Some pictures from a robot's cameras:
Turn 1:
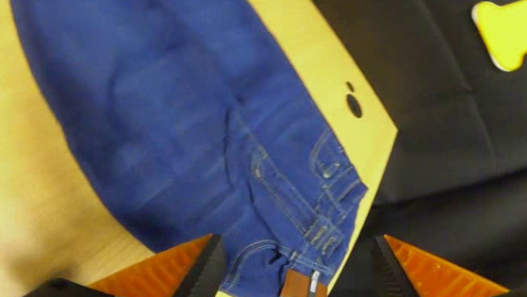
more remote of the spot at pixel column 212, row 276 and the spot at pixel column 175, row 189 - the spot at pixel column 175, row 189
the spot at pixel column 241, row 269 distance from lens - 23.0cm
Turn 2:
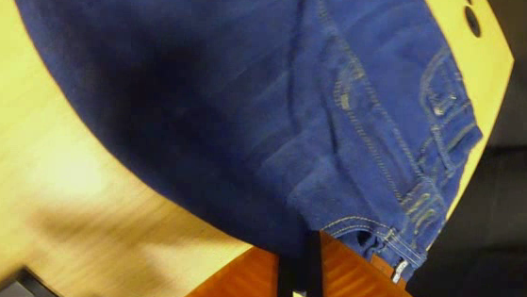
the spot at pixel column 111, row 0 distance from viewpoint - 11.7cm
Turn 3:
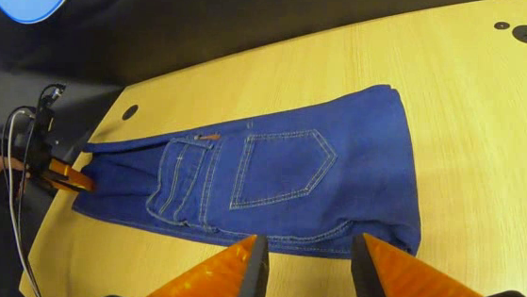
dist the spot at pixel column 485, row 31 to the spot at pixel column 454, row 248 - 37.9cm
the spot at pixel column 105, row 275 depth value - 39.3cm
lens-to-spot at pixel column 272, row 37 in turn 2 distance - 15.4cm
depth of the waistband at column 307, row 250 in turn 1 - 29.3cm
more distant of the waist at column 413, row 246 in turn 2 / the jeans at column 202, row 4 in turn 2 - the waist
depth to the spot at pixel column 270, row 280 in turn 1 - 24.3cm
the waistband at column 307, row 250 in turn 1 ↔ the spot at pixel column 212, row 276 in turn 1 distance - 18.6cm
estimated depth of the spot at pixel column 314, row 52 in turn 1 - 52.8cm
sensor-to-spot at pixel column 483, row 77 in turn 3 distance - 31.3cm
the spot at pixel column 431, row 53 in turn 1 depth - 49.7cm
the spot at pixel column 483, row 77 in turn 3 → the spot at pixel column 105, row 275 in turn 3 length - 64.3cm
